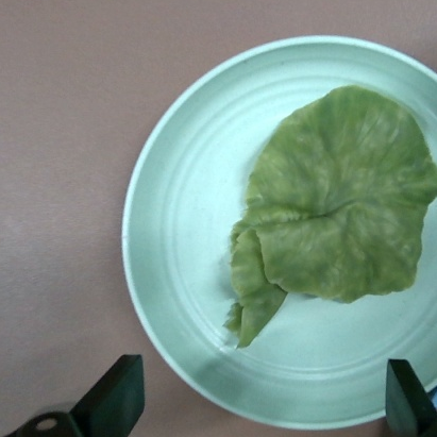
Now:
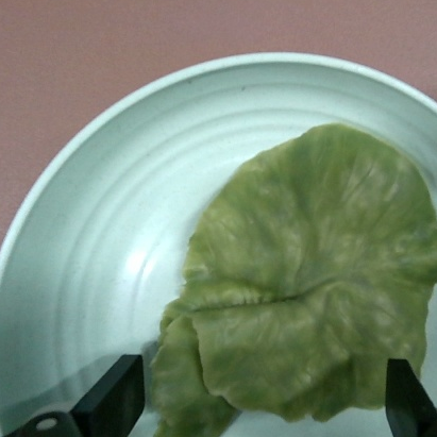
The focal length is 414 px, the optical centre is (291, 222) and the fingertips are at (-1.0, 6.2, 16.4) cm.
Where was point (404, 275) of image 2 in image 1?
[405, 197]
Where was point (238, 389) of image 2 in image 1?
[288, 279]
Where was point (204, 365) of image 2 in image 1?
[265, 262]
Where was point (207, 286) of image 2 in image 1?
[262, 209]
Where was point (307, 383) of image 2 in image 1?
[336, 274]
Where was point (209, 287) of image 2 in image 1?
[264, 210]
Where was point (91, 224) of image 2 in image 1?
[179, 169]
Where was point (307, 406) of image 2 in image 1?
[337, 291]
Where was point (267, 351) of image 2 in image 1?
[307, 252]
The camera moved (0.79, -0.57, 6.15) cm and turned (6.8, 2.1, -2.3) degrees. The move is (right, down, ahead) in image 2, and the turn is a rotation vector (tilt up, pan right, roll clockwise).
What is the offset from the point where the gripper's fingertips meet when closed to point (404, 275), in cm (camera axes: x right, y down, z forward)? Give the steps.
Same point in image 1: (405, 197)
Lens distortion: small
Corrected for the turn = (405, 197) rotated by (-6.8, -2.1, 2.3) degrees = (389, 250)
Disparity in y = 250 - 275 = -25 px
Pixels from centre = 250 - 222 = 28 px
Depth = (focal length × move down - pixels from centre × move ahead) / disparity = (414 × (-0.57) - 28 × 6.15) / (-25) = (-235.98 - 172.2) / (-25) = -408.18 / (-25) = 16.3 cm
Right of the camera = (x - centre x) × depth / focal length = (404 - 291) × 16.3 / 414 = 4.4 cm
Down from the camera = (y - centre y) × depth / focal length = (275 - 222) × 16.3 / 414 = 2.1 cm
Offset = (right, down, depth) - fingertips = (4.4, 2.1, 16.3) - (-1.0, 6.2, 16.4) = (5.4, -4.1, -0.1) cm
Between the fingers? no
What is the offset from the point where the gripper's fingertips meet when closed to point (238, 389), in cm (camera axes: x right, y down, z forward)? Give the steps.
Same point in image 1: (288, 279)
Lens distortion: small
Corrected for the turn = (288, 279) rotated by (-6.8, -2.1, 2.3) degrees = (269, 330)
Disparity in y = 330 - 389 = -59 px
Pixels from centre = 330 - 222 = 108 px
Depth = (focal length × move down - pixels from centre × move ahead) / disparity = (414 × (-0.57) - 108 × 6.15) / (-59) = (-235.98 - 664.2) / (-59) = -900.18 / (-59) = 15.3 cm
Right of the camera = (x - centre x) × depth / focal length = (238 - 291) × 15.3 / 414 = -2.0 cm
Down from the camera = (y - centre y) × depth / focal length = (389 - 222) × 15.3 / 414 = 6.2 cm
Offset = (right, down, depth) - fingertips = (-2.0, 6.2, 15.3) - (-1.0, 6.2, 16.4) = (-1.0, 0.0, -1.1) cm
Between the fingers? yes
